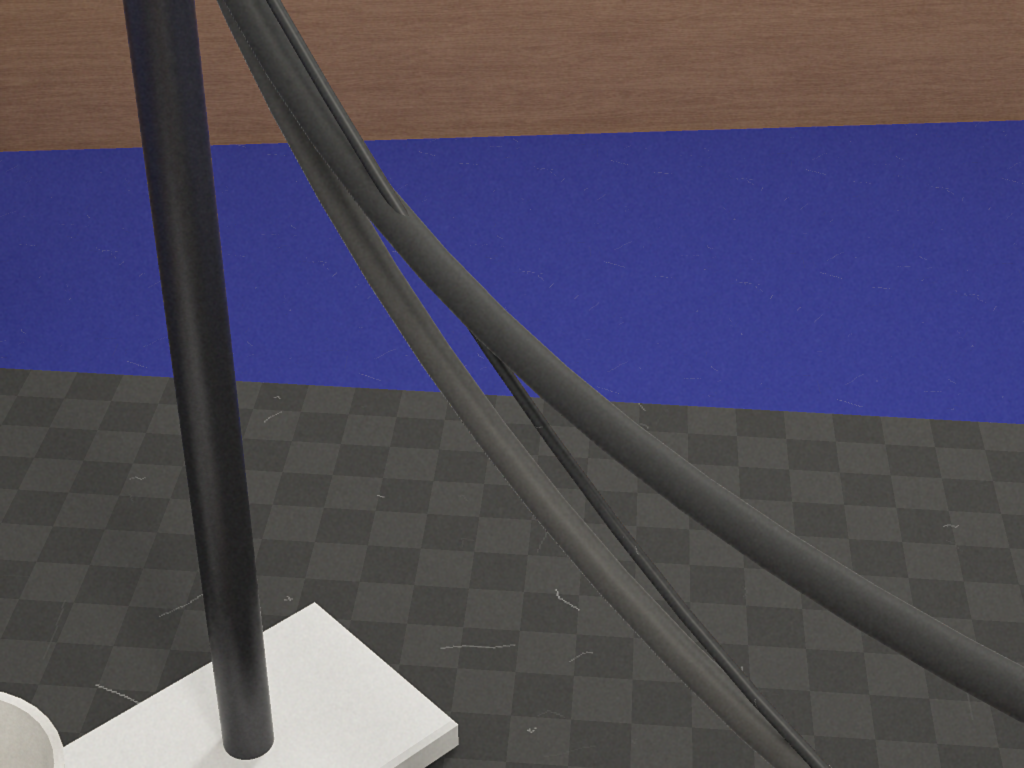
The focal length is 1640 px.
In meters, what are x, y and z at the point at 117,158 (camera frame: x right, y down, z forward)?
(-0.709, -0.406, 2.953)

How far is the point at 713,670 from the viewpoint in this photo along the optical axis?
1.209 ft

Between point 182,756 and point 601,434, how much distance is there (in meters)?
0.305

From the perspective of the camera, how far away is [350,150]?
394 mm

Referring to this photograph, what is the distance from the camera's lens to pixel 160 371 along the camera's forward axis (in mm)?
2421

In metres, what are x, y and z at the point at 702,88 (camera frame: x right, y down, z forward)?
(0.350, -0.543, 3.018)

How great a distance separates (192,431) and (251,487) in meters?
0.239

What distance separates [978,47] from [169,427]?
2.540 metres

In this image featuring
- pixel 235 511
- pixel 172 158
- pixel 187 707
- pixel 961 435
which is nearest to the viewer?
pixel 172 158

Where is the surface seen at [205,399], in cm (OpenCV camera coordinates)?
(-9.4, 0.5, 50.2)

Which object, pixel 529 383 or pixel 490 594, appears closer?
pixel 529 383

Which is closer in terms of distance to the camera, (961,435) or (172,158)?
(172,158)

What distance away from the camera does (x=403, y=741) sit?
1.985ft

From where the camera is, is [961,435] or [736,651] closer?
[736,651]

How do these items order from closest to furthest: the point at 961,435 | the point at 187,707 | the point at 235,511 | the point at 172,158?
the point at 172,158, the point at 235,511, the point at 187,707, the point at 961,435

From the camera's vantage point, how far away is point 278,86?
0.400 metres

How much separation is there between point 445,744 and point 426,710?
0.014 m

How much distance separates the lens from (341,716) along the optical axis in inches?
24.20

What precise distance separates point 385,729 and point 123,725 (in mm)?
97

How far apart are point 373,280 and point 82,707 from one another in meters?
0.308

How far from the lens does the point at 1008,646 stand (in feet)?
2.196

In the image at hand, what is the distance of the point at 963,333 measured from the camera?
2.525 m

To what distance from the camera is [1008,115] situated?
10.194ft
